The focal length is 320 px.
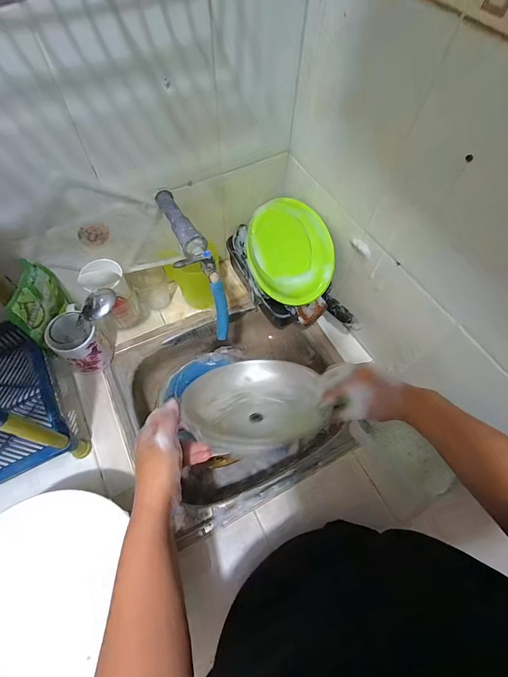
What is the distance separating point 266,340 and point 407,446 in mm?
371

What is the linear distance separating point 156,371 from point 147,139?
17.61 inches

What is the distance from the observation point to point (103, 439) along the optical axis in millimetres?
560

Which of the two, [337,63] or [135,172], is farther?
[135,172]

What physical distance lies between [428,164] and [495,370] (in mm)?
272

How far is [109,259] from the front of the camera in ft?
1.865

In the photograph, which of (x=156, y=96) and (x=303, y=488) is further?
(x=303, y=488)

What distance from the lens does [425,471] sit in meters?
0.539

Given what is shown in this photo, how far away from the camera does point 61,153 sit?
42.3cm

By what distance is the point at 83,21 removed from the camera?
1.111 ft

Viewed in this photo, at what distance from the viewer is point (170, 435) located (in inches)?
14.52

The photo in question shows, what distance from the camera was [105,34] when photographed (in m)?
0.354

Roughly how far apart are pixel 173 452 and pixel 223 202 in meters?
0.479

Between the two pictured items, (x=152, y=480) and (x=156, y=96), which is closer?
(x=152, y=480)

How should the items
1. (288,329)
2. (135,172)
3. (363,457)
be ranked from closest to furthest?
(135,172), (363,457), (288,329)

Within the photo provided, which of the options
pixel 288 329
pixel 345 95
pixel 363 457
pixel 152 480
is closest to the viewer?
pixel 152 480

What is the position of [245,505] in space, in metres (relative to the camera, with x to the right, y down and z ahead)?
(-0.013, 0.273, 0.520)

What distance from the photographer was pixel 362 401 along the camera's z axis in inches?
15.55

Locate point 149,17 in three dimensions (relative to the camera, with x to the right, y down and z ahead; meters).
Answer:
(-0.118, -0.362, 0.359)

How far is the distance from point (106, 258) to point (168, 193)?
15.9cm

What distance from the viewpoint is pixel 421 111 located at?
0.357 metres

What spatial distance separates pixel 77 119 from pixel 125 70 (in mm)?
84

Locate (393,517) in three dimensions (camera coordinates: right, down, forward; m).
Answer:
(0.229, 0.292, 0.520)
